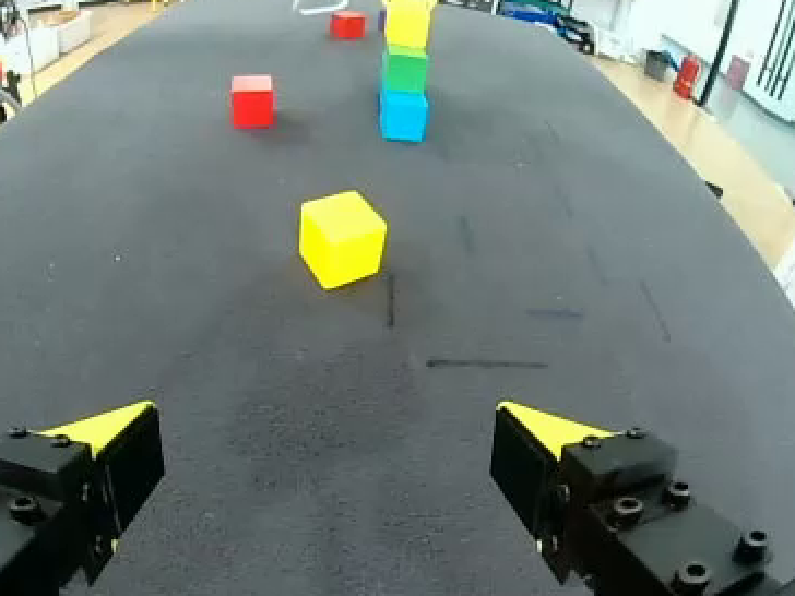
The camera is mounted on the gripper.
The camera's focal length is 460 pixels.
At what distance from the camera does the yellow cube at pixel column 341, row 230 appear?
~20.4 centimetres
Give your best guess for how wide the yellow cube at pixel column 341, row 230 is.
~4.4 centimetres
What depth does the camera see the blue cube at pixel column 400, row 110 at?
~32.1 centimetres
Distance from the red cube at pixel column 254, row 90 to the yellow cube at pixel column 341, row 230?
~16.9 centimetres
